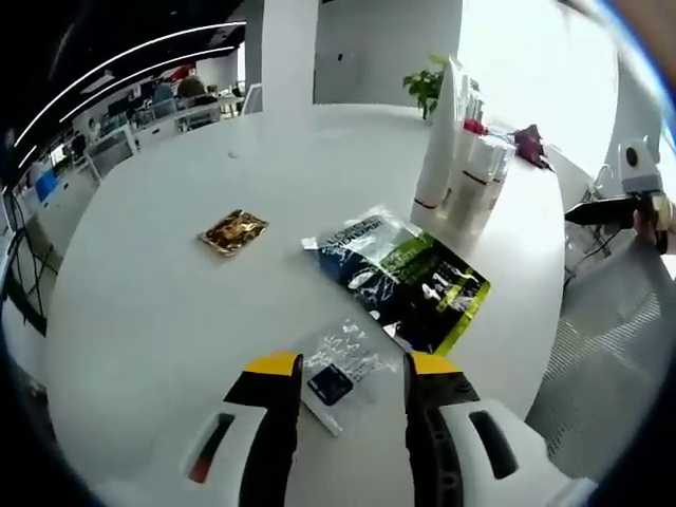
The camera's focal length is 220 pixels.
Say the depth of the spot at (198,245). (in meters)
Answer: I'd say 0.207 meters.
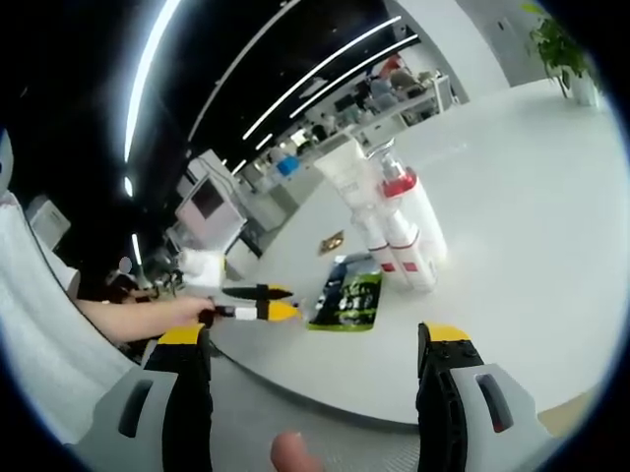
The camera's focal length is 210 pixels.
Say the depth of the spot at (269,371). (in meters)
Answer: I'd say 0.275 meters.
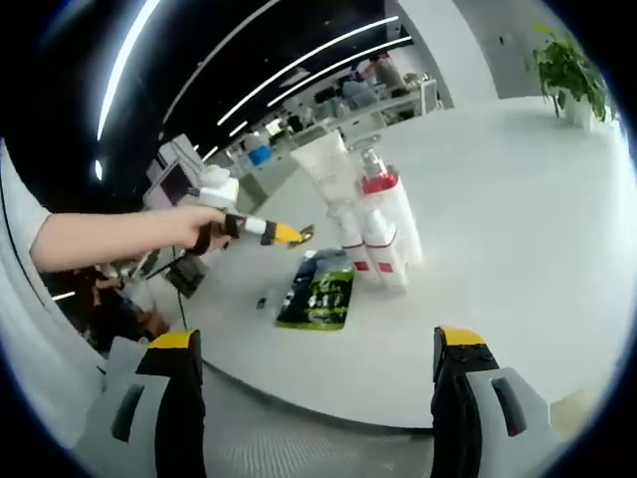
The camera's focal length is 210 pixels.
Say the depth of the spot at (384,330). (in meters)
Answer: I'd say 0.207 meters.
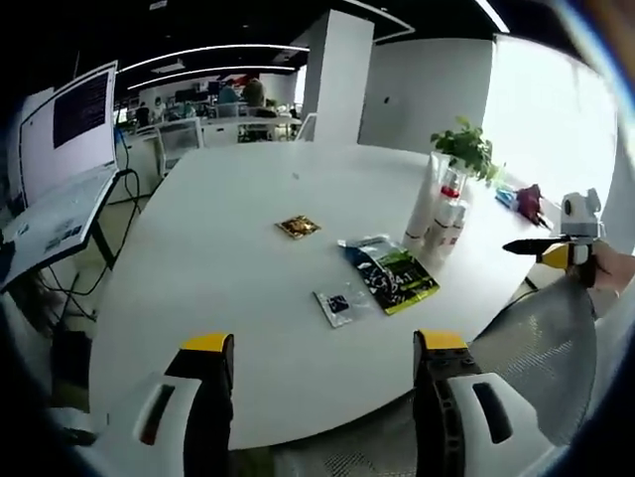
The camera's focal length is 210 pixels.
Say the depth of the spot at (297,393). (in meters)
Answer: I'd say 0.166 meters.
